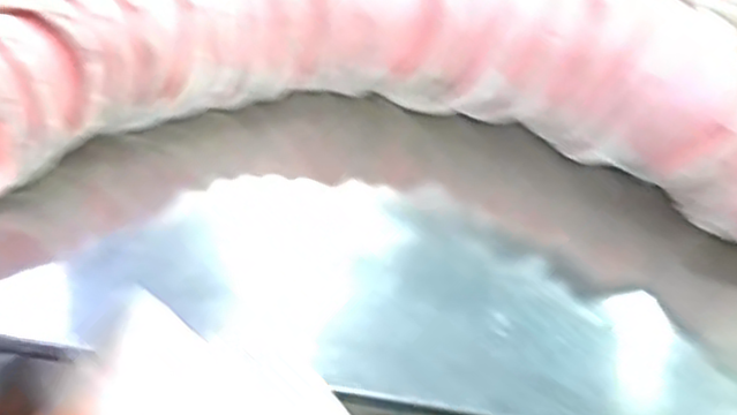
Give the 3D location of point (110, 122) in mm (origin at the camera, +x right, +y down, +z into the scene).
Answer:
(-215, -71, 632)

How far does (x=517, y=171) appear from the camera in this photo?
667mm

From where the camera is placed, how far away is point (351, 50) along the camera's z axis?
0.65 m

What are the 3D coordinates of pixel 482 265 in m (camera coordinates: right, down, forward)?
(0.079, 0.041, 0.584)

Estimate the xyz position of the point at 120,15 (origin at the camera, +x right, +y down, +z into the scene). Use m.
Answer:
(-0.193, -0.150, 0.590)

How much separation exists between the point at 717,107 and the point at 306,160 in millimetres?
314

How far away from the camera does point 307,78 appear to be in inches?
26.68

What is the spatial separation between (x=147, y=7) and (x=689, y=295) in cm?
46.7

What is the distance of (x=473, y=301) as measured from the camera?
56.2 centimetres

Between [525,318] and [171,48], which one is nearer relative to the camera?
[525,318]

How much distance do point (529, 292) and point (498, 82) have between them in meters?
0.17

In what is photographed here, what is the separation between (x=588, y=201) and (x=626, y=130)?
7.3cm

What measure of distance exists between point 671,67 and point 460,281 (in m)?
0.21

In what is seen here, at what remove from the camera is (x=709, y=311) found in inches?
24.26

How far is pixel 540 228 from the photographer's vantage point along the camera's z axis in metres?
0.67

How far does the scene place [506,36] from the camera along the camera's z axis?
2.020 ft

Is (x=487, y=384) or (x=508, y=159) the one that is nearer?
(x=487, y=384)

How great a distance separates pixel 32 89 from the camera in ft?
1.85

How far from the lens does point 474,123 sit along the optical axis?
2.206 feet

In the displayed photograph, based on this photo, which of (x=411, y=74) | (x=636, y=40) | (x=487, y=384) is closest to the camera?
(x=487, y=384)

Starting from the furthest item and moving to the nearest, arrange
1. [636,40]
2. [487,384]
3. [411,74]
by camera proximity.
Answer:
[411,74]
[636,40]
[487,384]

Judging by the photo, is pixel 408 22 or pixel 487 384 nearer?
pixel 487 384

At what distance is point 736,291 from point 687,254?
0.04 m
